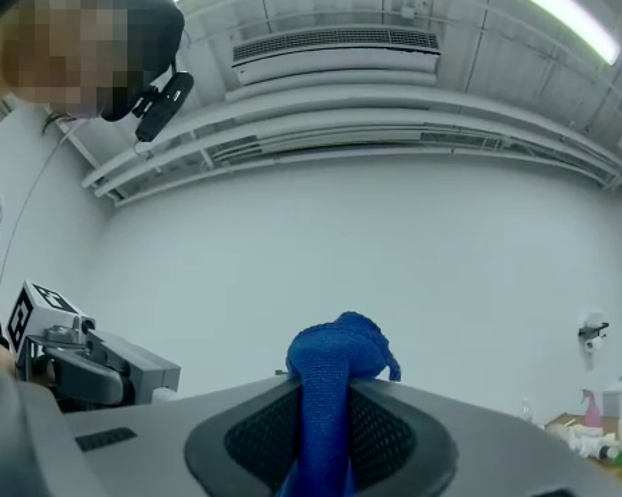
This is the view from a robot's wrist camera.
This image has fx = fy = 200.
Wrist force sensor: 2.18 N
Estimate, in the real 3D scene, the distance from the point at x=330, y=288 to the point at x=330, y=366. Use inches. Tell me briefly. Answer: It's about 35.5 inches.
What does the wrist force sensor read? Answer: The wrist force sensor reads 2.18 N.
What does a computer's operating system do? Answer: It manages the computer's hardware and lets other programs run on it.
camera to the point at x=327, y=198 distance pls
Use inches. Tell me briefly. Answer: It's roughly 51.7 inches from the lens.
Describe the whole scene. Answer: A gripper at the bottom holds blue fabric in front of a large plain white wall. Pipes, a vent unit and a bright light run along the ceiling, and a pixelated area covers something at the top left. A device with black-and-white square markers is at the left, and a pink spray bottle stands among other items at the lower right.
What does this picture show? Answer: A wide-angle view from a gripper holding a piece of blue fabric in a white-walled room, with a second device bearing black-and-white markers at the left.
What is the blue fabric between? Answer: The blue fabric is between the two dark, textured gripper fingers.
